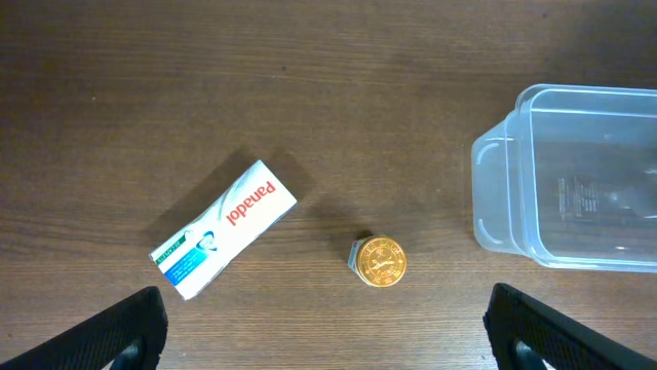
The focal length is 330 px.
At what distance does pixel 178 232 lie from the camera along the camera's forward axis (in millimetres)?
278

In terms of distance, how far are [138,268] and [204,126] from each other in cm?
14.4

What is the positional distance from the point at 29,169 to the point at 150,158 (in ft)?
0.359

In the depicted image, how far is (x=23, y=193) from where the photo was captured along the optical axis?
30.2 centimetres

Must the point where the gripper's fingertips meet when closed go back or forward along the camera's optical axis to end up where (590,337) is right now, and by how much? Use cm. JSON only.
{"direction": "back", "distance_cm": 3.1}

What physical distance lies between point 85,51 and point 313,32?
22.9cm

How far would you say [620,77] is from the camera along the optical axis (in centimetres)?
36.4

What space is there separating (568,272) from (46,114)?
52.8cm

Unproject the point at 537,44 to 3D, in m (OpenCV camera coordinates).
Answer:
(0.229, -0.156, 0.364)

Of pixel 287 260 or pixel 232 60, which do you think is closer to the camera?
pixel 287 260

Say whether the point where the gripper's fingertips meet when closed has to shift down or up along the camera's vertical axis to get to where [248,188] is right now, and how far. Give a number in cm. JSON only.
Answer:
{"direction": "up", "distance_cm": 3.1}

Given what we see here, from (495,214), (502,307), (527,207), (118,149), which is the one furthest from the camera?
(118,149)

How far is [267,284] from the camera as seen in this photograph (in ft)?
0.994

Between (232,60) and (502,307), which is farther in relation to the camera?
(232,60)

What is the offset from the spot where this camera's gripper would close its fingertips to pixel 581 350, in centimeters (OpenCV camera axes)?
(4.8, -0.3, -3.4)

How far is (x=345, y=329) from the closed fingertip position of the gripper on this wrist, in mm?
227

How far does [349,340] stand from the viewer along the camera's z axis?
299 mm

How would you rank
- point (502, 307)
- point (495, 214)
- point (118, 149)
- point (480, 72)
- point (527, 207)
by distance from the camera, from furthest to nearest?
point (480, 72)
point (118, 149)
point (495, 214)
point (527, 207)
point (502, 307)

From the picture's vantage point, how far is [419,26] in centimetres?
35.9

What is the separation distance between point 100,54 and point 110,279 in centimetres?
21.9

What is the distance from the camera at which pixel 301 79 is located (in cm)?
33.9

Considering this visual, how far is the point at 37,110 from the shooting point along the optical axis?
1.036 ft

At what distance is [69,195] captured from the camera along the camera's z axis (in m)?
0.304

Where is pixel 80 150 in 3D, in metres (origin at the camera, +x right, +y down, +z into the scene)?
(-0.236, -0.033, 0.312)

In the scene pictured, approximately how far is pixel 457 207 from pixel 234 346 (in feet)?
0.799

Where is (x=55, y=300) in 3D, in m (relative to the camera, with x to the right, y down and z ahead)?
(-0.240, 0.100, 0.288)

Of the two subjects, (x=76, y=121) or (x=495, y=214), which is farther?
(x=76, y=121)
